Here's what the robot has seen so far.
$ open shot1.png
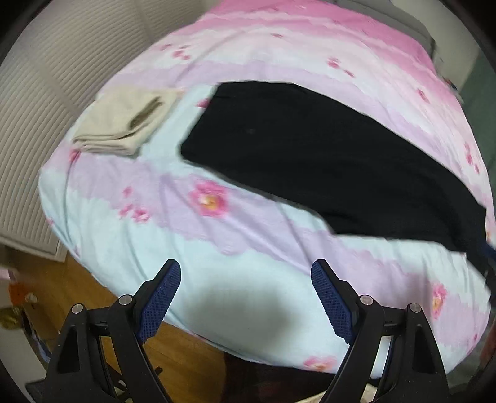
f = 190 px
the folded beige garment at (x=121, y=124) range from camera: 347 mm
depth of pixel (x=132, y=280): 270 mm
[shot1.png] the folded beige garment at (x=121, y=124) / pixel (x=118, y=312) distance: 447 mm
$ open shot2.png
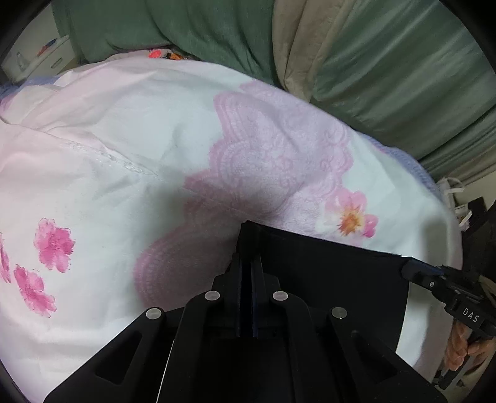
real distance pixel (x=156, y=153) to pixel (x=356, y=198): 161 mm
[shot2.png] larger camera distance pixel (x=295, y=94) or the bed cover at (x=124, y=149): pixel (x=295, y=94)
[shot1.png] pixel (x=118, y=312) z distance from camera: 61 mm
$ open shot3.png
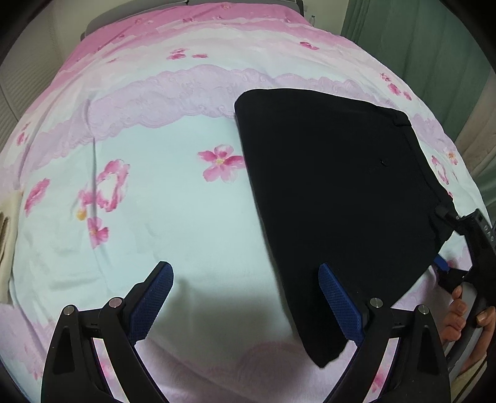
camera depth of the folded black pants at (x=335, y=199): 170 mm
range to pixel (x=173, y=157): 193 mm
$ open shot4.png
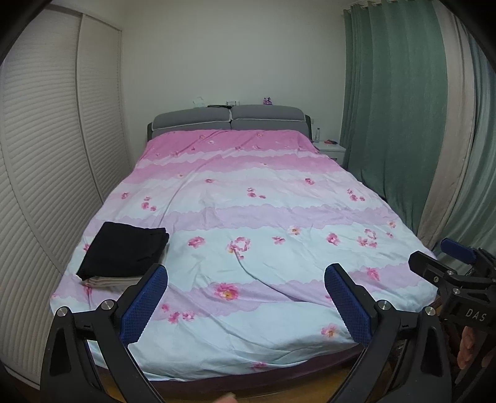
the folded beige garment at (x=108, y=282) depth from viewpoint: 497 mm
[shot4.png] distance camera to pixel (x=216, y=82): 1838 mm
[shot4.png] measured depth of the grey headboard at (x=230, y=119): 1902 mm
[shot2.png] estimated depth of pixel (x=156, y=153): 109 mm
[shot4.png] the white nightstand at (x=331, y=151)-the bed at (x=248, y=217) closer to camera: the bed
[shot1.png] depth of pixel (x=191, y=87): 434 mm
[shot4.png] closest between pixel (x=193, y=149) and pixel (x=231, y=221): pixel (x=231, y=221)
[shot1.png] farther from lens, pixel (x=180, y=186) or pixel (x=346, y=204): pixel (x=180, y=186)
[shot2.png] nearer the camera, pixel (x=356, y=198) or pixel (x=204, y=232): pixel (x=204, y=232)
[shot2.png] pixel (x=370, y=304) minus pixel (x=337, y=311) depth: 78 mm
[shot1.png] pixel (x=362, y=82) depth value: 360 mm
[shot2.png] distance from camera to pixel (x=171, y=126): 113 mm
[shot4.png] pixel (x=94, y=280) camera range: 485 mm
